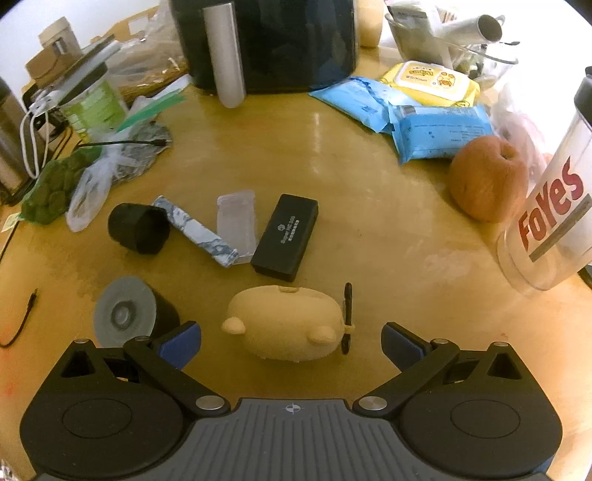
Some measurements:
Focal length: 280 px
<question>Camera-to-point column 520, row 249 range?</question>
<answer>About 163 mm.</answer>
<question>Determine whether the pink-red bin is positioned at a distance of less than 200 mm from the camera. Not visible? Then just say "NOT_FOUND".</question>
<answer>NOT_FOUND</answer>
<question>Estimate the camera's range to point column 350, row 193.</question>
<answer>The camera is 239 mm from point column 350, row 193.</answer>
